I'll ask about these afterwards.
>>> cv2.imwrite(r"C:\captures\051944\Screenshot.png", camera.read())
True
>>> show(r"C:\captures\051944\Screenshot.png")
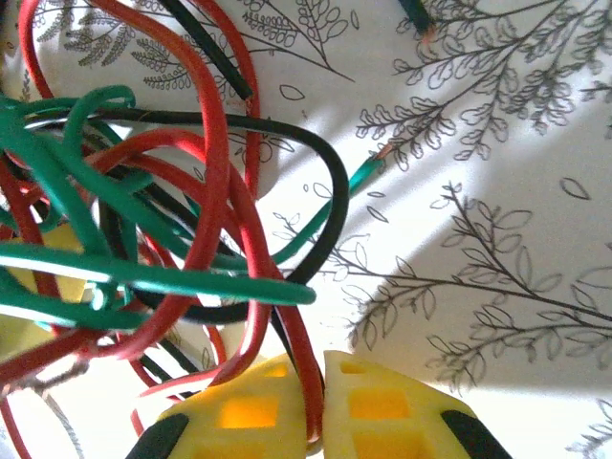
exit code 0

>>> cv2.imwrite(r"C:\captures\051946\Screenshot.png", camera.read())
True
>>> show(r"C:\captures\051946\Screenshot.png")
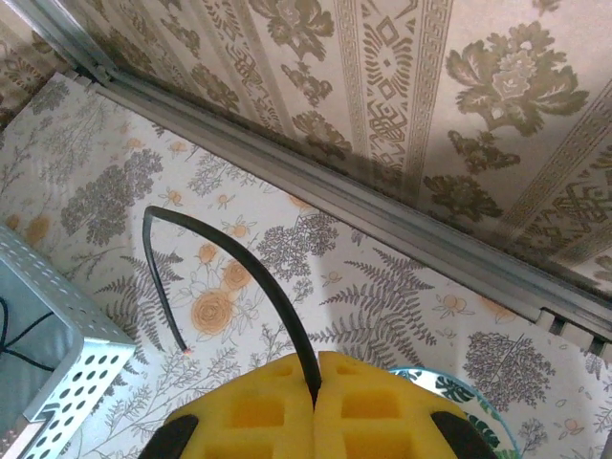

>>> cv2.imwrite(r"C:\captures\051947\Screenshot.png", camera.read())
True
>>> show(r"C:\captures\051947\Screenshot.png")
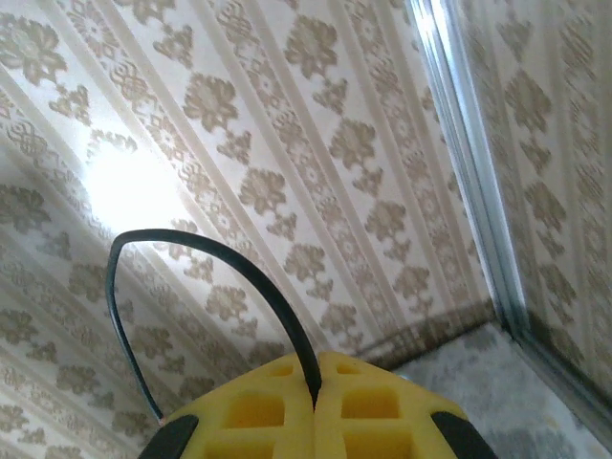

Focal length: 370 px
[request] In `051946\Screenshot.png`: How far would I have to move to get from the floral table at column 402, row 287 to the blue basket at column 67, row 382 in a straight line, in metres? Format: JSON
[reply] {"result_m": 0.269}
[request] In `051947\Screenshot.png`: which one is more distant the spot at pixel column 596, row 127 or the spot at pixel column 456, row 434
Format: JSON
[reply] {"result": "spot at pixel column 596, row 127"}
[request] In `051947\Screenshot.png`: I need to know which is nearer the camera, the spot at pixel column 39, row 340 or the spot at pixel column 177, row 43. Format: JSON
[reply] {"result": "spot at pixel column 177, row 43"}
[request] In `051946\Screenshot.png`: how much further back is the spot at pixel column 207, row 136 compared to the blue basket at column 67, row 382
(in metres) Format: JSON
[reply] {"result_m": 0.148}
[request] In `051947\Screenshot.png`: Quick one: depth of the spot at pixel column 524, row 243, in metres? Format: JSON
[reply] {"result_m": 0.543}
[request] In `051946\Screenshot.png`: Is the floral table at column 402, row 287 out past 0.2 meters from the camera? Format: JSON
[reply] {"result": true}
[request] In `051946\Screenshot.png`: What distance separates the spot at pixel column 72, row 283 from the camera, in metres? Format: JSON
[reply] {"result_m": 0.371}
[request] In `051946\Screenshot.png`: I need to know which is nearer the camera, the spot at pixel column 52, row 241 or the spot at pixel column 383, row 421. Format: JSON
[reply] {"result": "spot at pixel column 383, row 421"}
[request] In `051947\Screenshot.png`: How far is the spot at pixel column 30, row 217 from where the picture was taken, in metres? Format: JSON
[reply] {"result_m": 0.480}
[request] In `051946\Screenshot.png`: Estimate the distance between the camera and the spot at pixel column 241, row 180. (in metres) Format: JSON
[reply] {"result_m": 0.381}
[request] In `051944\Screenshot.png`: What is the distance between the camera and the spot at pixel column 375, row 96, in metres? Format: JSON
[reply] {"result_m": 0.079}
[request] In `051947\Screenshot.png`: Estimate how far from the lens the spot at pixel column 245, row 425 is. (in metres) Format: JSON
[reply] {"result_m": 0.073}
